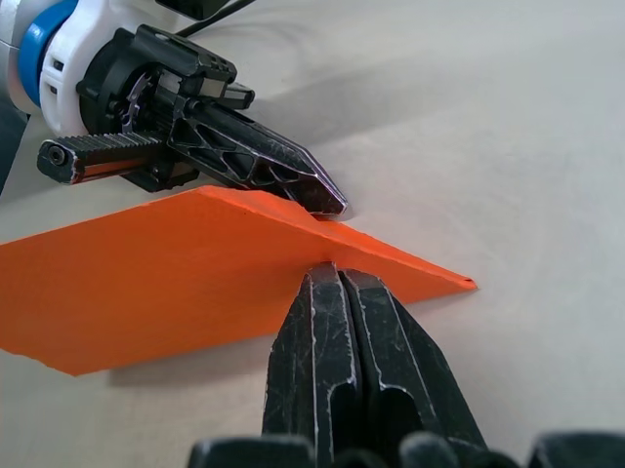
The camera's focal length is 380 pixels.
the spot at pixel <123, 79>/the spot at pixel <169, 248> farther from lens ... the spot at pixel <123, 79>
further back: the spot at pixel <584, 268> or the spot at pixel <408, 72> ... the spot at pixel <408, 72>
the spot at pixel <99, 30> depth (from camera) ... 14.6 cm
